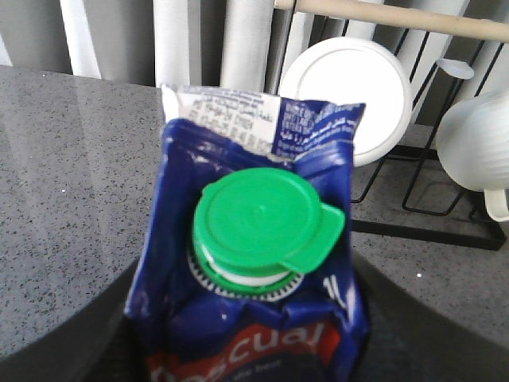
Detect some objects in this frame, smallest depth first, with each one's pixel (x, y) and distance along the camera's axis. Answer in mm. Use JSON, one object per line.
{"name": "white plate", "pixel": [341, 71], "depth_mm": 250}
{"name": "white mug", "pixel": [472, 138], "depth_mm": 295}
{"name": "black wire dish rack", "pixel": [408, 193], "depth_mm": 353}

